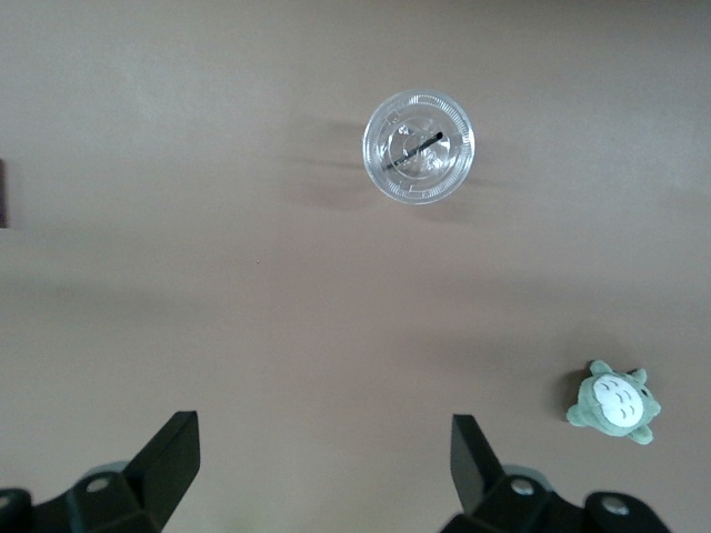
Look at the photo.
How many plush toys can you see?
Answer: I can see one plush toy.
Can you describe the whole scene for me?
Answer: I'm looking at a plain, pale surface that is mostly empty. A clear round container with a thin dark object in it sits near the top, and a small green plush with a white belly lies toward the lower right. My black gripper fingers reach in from the bottom corners, and a bit of something dark shows at the left edge.
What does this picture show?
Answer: It shows a clear round container with a dark stick-like object in it and a small green plush toy on a plain pale surface, with black gripper fingers at the bottom edge.
Identify whichever of the spot at column 663, row 421 and the spot at column 93, row 24 lies farther from the camera.
Answer: spot at column 663, row 421
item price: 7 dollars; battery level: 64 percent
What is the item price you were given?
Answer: The item price is 7 dollars.
distance camera the green plush located at column 613, row 403
Measure in millimeters. Number only.
Answer: 511
Looking at this photo, is the spot at column 100, row 516 farther from the camera than the spot at column 360, row 96? True or false?
Answer: false
